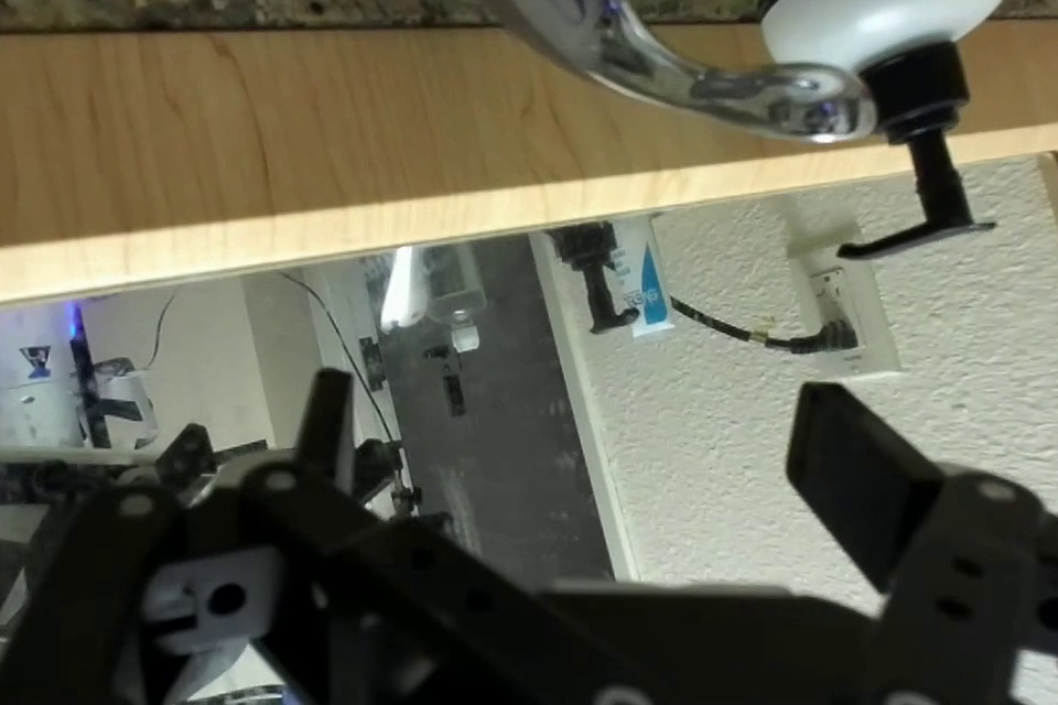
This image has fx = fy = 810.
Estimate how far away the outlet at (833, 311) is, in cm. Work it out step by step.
True size ≈ 6.7 cm
Endpoints: (802, 321), (879, 298)
Size in the image = √((879 − 802)² + (321 − 298)²) = 80 px
Distance from the camera = focal length × true size / size in the image = 810 × 6.7 / 80 = 67.8 cm
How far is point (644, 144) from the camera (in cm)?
28.6
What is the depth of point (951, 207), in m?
0.234
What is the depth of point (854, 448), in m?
0.138
